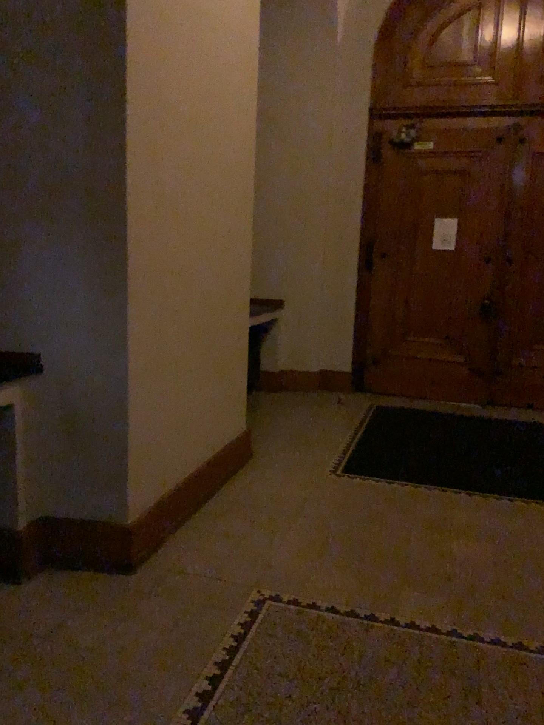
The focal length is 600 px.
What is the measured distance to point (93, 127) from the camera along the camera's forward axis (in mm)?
2414

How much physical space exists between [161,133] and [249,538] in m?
1.95

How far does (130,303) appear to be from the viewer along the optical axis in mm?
2584

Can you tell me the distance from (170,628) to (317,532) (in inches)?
41.0

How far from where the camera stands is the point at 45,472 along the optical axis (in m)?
2.64

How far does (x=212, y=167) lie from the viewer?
129 inches

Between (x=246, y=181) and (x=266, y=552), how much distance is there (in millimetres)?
2297

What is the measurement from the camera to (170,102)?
8.83ft

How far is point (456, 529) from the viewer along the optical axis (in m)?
3.15

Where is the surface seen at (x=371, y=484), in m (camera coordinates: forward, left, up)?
(3.76, -0.63, -0.81)

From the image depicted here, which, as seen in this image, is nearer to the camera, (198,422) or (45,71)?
(45,71)

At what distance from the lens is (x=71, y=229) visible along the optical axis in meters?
2.50

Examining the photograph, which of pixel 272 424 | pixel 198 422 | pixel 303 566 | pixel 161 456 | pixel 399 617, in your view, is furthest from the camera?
pixel 272 424

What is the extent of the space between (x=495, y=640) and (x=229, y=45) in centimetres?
321

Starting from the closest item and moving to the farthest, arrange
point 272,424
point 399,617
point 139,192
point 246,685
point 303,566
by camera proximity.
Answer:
point 246,685 < point 399,617 < point 139,192 < point 303,566 < point 272,424

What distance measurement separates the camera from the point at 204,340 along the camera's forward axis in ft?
11.0

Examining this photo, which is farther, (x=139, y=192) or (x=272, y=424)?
(x=272, y=424)

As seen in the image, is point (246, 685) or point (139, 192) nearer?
point (246, 685)

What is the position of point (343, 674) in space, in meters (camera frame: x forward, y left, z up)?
(2.05, -0.24, -1.09)

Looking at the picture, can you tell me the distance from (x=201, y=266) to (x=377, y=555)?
67.2 inches

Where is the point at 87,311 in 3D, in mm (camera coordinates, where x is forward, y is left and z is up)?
(2551, 775, 182)

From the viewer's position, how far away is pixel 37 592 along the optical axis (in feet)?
8.03

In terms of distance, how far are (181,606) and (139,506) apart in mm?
581
